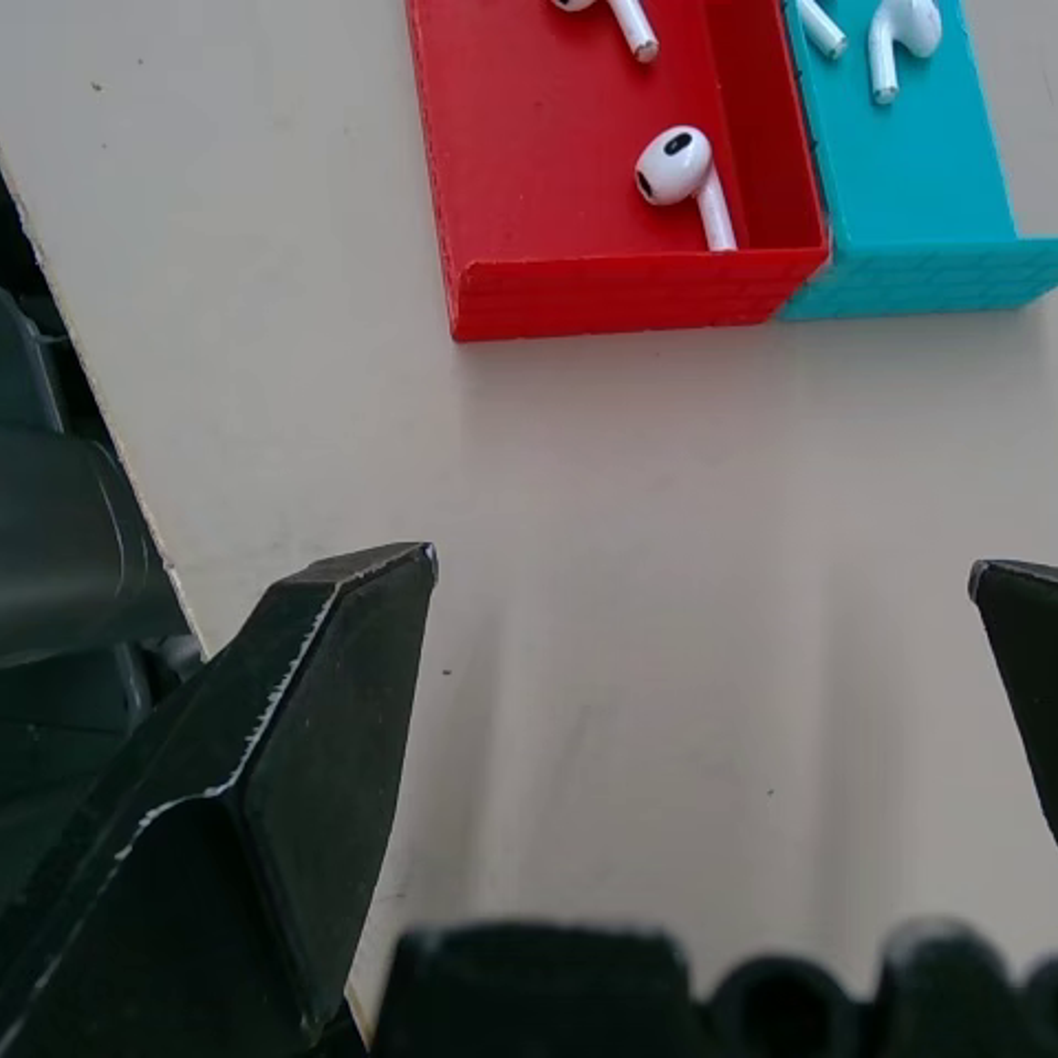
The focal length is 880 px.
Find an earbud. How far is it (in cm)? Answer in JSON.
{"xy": [677, 159], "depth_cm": 18.5}
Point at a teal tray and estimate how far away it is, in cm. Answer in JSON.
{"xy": [953, 252], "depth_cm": 17.9}
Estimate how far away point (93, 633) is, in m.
0.365
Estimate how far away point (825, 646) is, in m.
0.183
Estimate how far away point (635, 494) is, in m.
0.178
